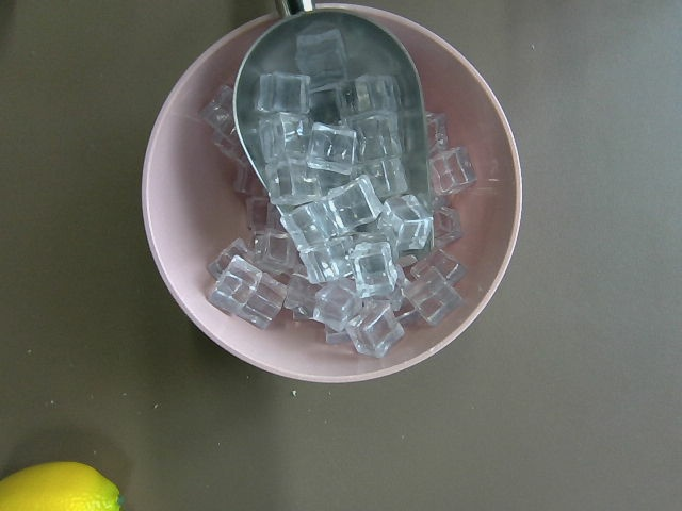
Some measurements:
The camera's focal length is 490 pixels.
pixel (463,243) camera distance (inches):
12
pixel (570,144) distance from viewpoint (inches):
14
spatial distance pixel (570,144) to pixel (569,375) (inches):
7
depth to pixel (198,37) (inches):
14
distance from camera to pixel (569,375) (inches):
14
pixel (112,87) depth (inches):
14
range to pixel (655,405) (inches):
14
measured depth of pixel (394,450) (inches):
14
